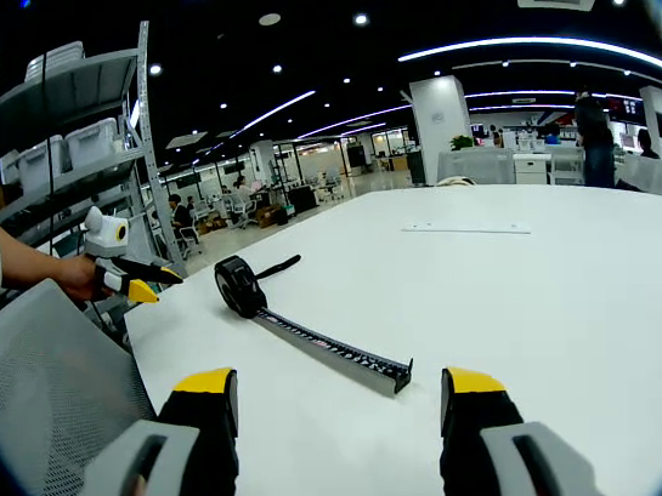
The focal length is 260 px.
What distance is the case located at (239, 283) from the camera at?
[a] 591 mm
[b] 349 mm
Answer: b
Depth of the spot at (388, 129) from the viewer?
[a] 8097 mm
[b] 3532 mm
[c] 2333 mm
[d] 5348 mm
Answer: d
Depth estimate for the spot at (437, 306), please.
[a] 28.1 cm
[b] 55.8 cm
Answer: a
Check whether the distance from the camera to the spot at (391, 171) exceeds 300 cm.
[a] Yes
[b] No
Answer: a
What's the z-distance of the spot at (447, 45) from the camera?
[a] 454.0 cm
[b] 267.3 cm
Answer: b
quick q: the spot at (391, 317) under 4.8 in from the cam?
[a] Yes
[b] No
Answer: b
